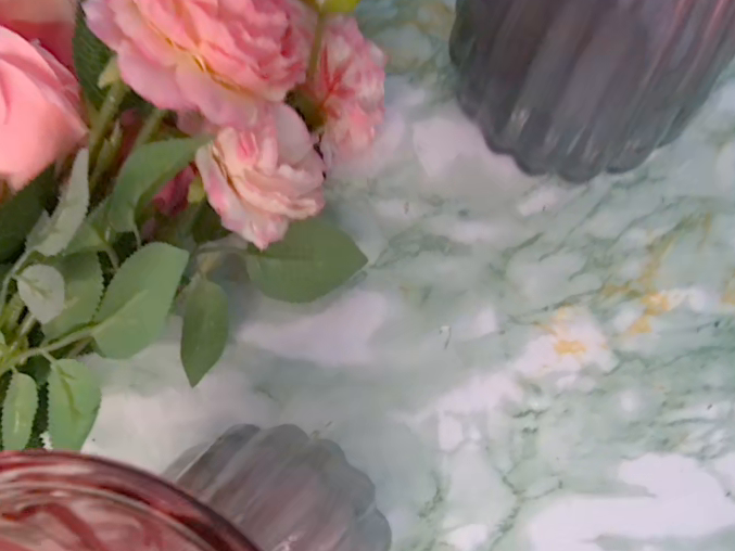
Query: Give an estimate of the distance between the blooms near (194, 18) and pixel (168, 266). Report lengths in metres.
Result: Approx. 0.072 metres.
Query: Could you estimate how far the blooms near (194, 18) is from the camera, in metres?
Result: Approx. 0.237 metres.
Query: Tell me how far into the scene pixel (78, 74) sits, measured from the camera. Report lengths in metres.
Result: Approx. 0.265 metres.
Query: Pixel (168, 266) vs pixel (379, 423): is the first one nearer the camera? Return a boolean.
Result: True
Query: Is the camera closer to pixel (245, 3) than to pixel (420, 82)? Return a boolean.
Result: True
Query: How much is the distance from pixel (366, 486) to pixel (245, 3), in metres?
Result: Approx. 0.181 metres.
Query: What is the depth value of pixel (366, 486), in metres?
Result: Approx. 0.308 metres.
Query: what is distance of pixel (384, 242) to the camera
Report lengths in metres.
Result: Approx. 0.330 metres.
